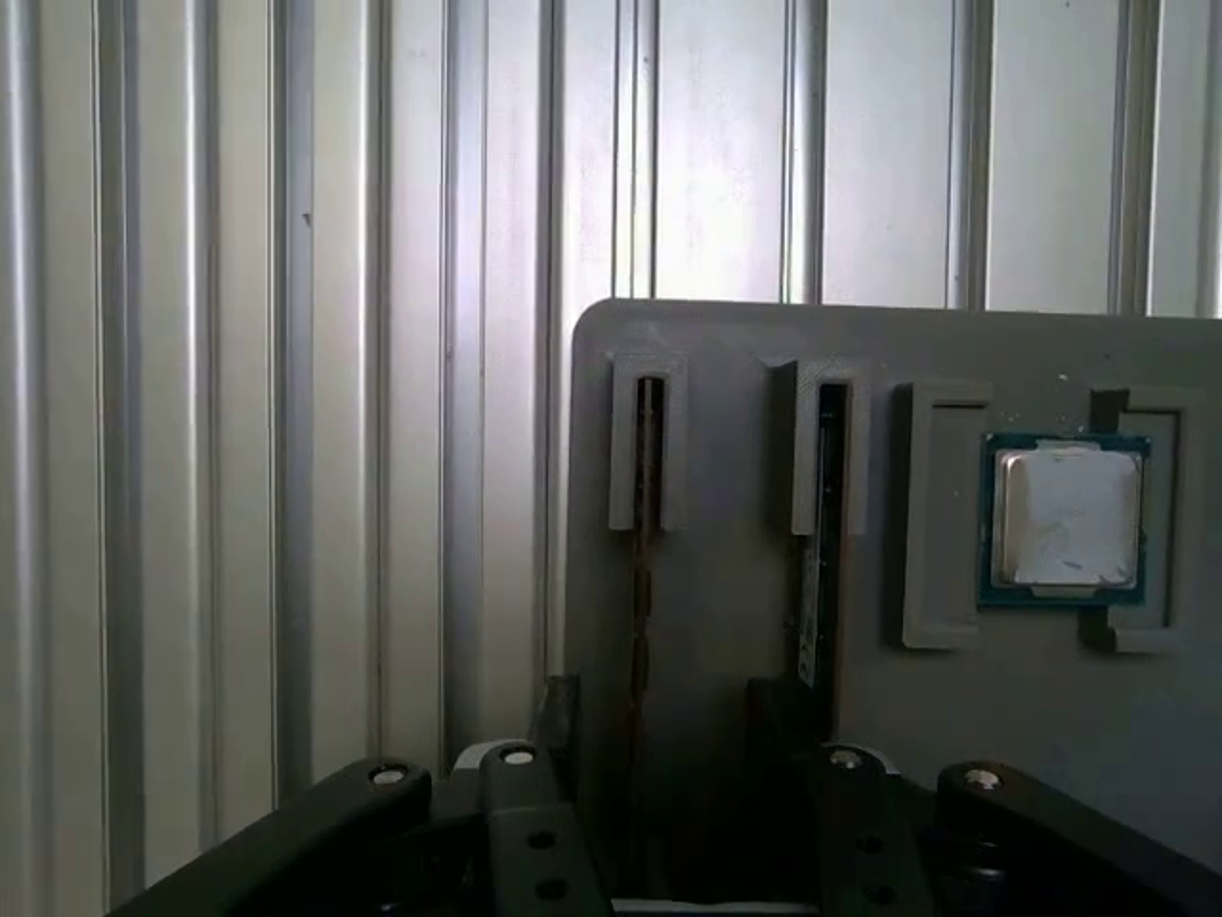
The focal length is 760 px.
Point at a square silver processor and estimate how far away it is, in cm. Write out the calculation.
Location: (1066, 511)
Opposite edges: (1064, 589), (1069, 442)
Size in the image = √((1069 - 1064)² + (589 - 442)²) = 147 px
Actual size ≈ 3.1 cm
Depth = focal length · actual size / size in the image = 760 · 3.1 / 147 = 16.0 cm
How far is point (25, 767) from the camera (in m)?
0.18
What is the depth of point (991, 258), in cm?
17.5
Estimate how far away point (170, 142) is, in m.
0.17
